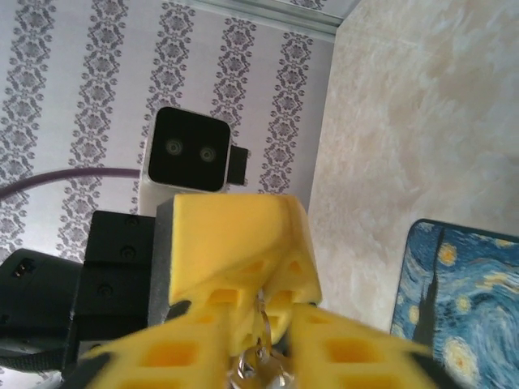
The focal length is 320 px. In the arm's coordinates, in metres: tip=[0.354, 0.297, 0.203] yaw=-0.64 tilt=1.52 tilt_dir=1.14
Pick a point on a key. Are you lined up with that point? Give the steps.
Key: pixel (259, 369)
Going straight down, the gripper lands at: (261, 318)
Offset right in the picture ~ -0.011 m
Offset up in the picture ~ -0.011 m
Picture right, in the arm's axes = (cos(yaw), sin(yaw)) = (cos(-0.64), sin(-0.64)) = (0.802, -0.597)
Picture up, in the arm's axes = (-sin(yaw), cos(yaw)) = (0.597, 0.802)
Move = offset right * picture right + offset up * picture up = -0.011 * (0.802, -0.597) + (-0.011) * (0.597, 0.802) = (-0.015, -0.002) m
New position = tip + move = (0.354, 0.297) + (-0.015, -0.002) = (0.339, 0.295) m
Distance to move = sqrt((-0.015)**2 + (-0.002)**2) = 0.015 m
Lined up (within 0.02 m)? 0.015 < 0.02, so yes
